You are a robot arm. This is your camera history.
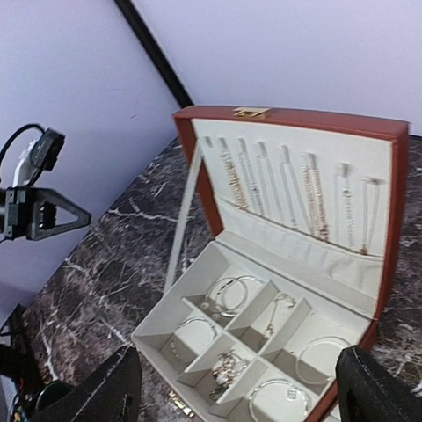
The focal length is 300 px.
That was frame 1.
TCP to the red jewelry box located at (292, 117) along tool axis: 151 mm
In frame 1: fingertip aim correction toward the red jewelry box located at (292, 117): right by 38 mm; up by 59 mm
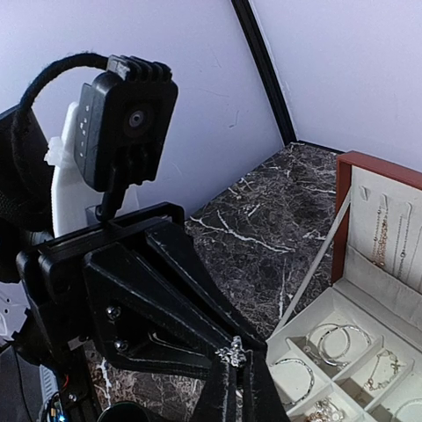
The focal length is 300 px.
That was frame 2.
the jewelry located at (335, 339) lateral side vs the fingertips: right
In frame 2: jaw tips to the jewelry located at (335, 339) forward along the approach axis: 188 mm
